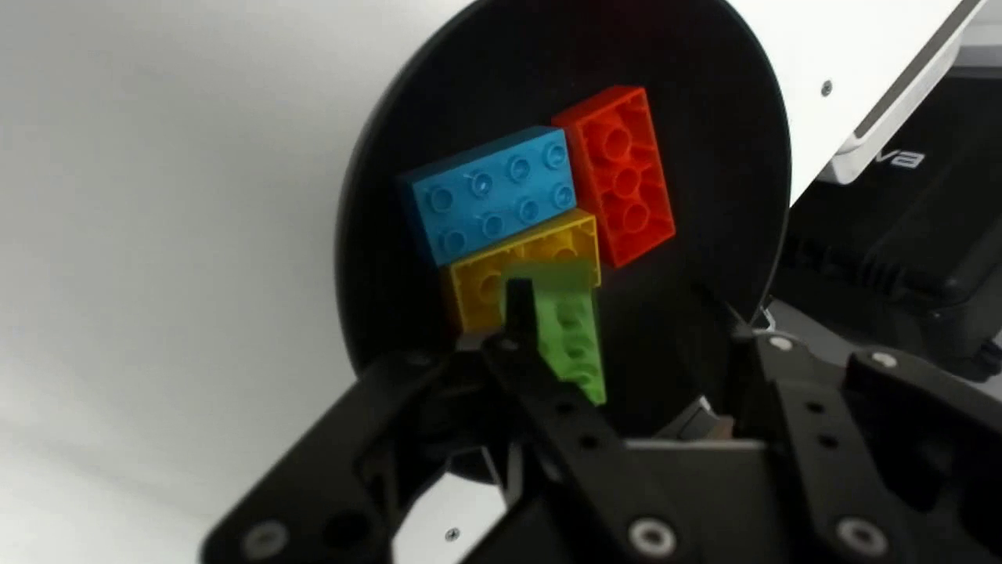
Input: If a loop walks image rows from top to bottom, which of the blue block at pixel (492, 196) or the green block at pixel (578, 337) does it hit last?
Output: the green block
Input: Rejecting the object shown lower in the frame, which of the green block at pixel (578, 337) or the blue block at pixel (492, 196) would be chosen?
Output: the blue block
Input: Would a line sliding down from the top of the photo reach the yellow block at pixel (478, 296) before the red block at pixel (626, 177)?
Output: no
